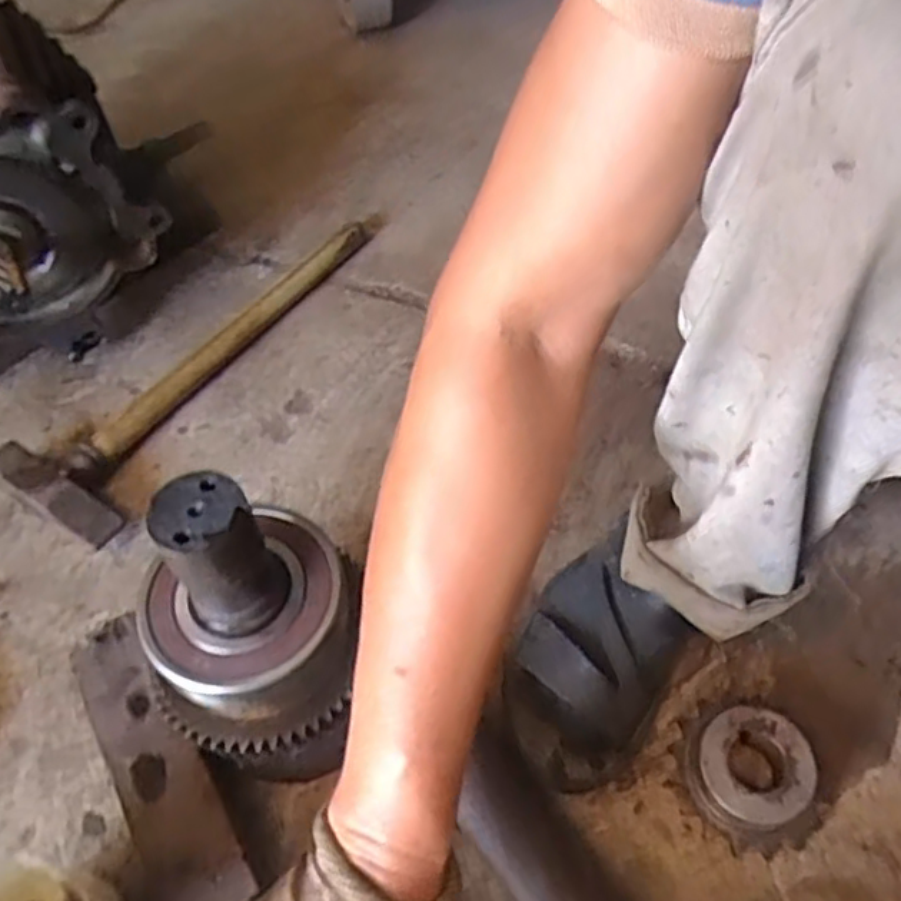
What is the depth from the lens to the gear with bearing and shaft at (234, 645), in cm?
43.3
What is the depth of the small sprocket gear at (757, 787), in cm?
53.1
